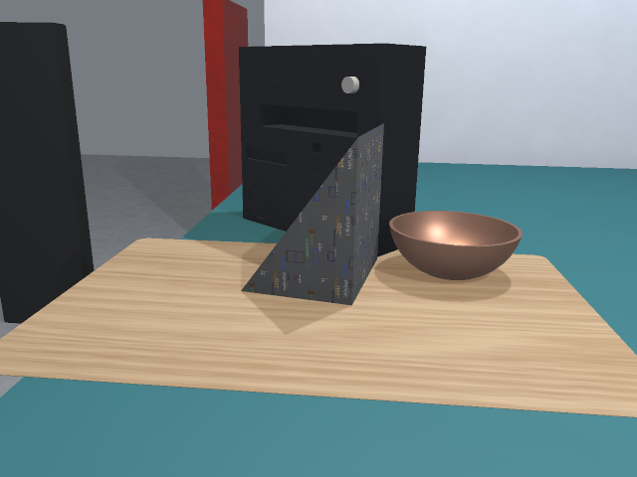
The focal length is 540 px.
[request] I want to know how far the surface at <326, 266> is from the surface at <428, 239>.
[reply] 6.2 in
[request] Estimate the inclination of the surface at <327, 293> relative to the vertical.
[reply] 0°
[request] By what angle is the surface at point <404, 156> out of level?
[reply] 90°
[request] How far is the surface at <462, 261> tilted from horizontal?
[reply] 64°
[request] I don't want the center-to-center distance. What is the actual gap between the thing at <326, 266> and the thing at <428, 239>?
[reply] 0.5 in
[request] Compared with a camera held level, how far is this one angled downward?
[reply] 17°
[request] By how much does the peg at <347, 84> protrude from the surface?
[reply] 0.3 in
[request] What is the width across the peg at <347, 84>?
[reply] 0.6 in
